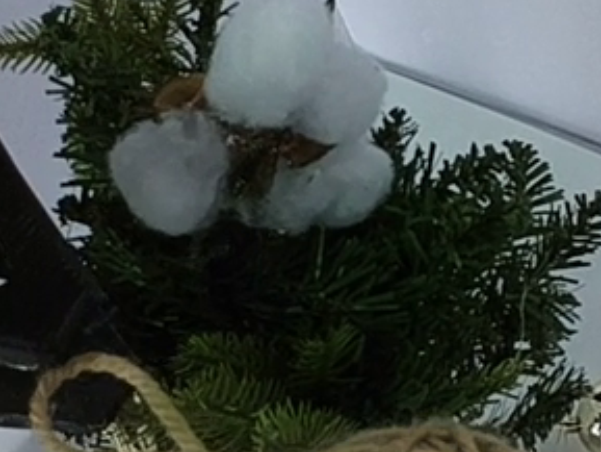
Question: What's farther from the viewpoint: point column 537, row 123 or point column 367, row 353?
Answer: Point column 537, row 123 is more distant.

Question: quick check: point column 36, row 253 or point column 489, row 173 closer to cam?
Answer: That would be point column 36, row 253.

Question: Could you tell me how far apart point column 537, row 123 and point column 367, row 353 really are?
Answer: The distance is about 55 cm.

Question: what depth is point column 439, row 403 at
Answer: Its depth is about 19 cm.

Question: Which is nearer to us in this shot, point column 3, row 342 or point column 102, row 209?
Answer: It's point column 3, row 342.

